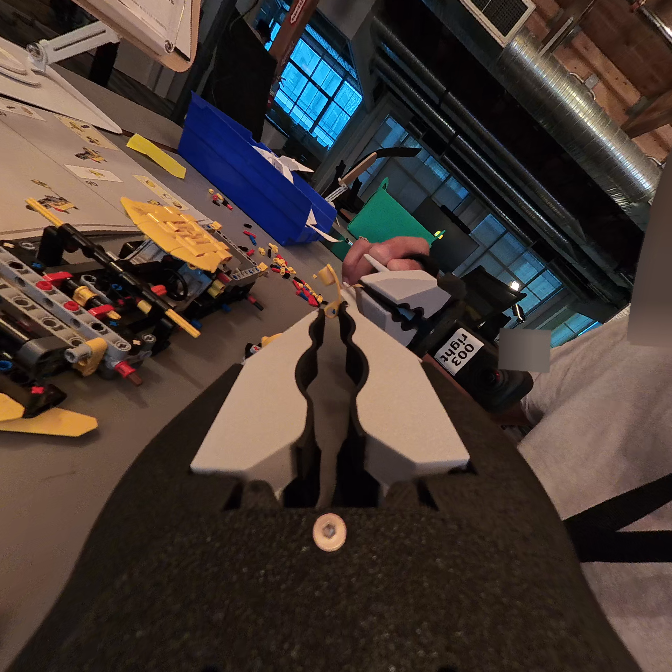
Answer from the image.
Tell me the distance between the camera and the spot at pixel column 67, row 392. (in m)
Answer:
0.14
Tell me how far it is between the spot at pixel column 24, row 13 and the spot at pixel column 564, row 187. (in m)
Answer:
6.46
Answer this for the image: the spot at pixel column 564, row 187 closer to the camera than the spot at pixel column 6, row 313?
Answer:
no
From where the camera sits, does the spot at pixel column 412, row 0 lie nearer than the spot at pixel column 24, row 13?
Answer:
no
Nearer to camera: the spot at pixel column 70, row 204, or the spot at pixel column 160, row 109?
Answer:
spot at pixel column 70, row 204
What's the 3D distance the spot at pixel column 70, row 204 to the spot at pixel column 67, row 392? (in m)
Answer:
0.18
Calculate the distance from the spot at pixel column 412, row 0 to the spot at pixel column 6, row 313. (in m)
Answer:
6.20
